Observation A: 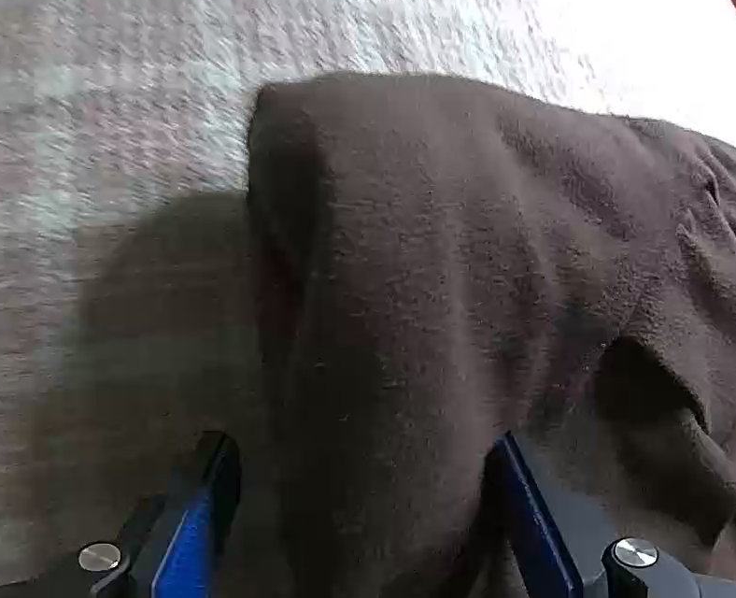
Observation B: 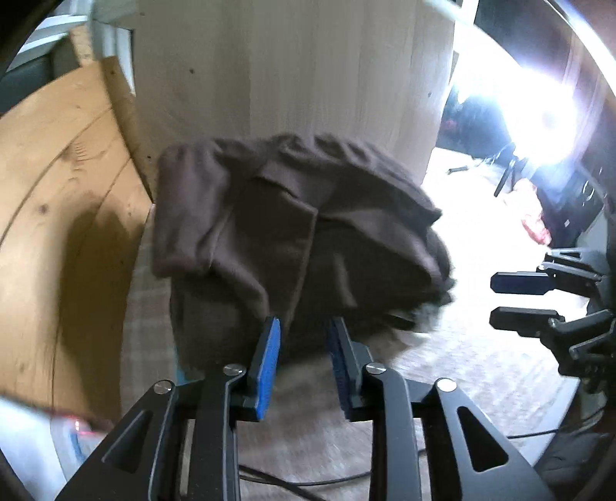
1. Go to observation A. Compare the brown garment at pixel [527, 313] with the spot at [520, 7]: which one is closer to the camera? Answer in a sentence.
Looking at the brown garment at pixel [527, 313] and the spot at [520, 7], what sits nearer the lens is the brown garment at pixel [527, 313].
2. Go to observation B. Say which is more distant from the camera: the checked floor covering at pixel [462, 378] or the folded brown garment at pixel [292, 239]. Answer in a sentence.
Of the pair the checked floor covering at pixel [462, 378] and the folded brown garment at pixel [292, 239], the one farther out is the checked floor covering.
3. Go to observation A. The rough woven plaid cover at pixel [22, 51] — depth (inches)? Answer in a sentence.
The rough woven plaid cover at pixel [22, 51] sits 7.0in from the camera.
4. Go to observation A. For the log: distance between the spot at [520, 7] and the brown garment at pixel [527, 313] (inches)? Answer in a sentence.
The real-world distance between the spot at [520, 7] and the brown garment at pixel [527, 313] is approximately 9.0in.
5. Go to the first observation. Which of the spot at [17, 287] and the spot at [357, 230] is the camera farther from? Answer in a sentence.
Between the spot at [17, 287] and the spot at [357, 230], the one lying at greater depth is the spot at [17, 287].
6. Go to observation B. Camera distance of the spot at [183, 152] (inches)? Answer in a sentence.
The spot at [183, 152] has a depth from the camera of 7.3in.
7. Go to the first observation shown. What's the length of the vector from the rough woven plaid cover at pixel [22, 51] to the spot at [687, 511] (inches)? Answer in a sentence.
The spot at [687, 511] lies at a distance from the rough woven plaid cover at pixel [22, 51] of about 10.6in.
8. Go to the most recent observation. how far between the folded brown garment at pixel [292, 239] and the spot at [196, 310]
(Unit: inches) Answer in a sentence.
The distance separating the folded brown garment at pixel [292, 239] and the spot at [196, 310] is roughly 3.4in.
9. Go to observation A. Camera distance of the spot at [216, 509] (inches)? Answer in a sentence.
From the lens, the spot at [216, 509] is about 4.0in away.
